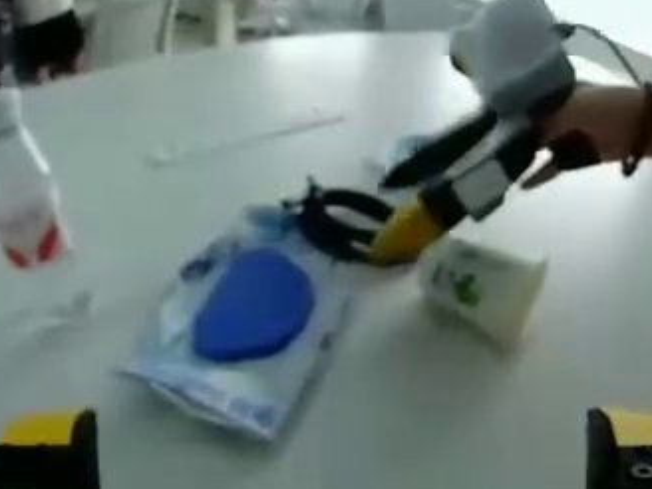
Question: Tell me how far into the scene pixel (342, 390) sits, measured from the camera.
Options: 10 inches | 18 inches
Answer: 10 inches

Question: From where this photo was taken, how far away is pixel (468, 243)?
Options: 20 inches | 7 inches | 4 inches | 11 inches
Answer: 11 inches

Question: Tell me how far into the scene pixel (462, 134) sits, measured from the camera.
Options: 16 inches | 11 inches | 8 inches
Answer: 11 inches

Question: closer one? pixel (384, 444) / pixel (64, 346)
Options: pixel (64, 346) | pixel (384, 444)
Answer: pixel (384, 444)

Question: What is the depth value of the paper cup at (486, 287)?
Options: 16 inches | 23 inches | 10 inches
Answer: 10 inches

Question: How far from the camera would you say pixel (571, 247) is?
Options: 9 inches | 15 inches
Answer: 15 inches

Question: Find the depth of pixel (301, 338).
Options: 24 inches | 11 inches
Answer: 11 inches

